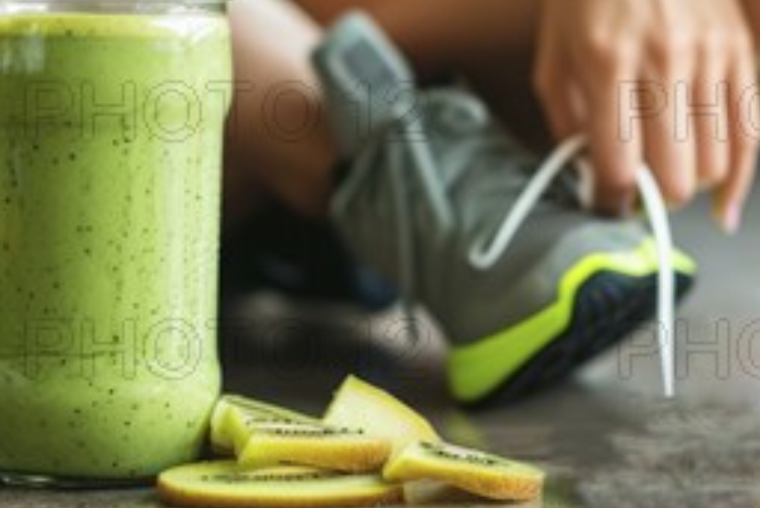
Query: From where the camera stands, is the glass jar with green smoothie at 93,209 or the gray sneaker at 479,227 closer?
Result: Should be the glass jar with green smoothie.
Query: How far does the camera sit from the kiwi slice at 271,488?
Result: 105.6 centimeters from the camera.
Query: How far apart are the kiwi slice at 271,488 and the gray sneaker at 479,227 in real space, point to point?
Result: Roughly 19.5 centimeters.
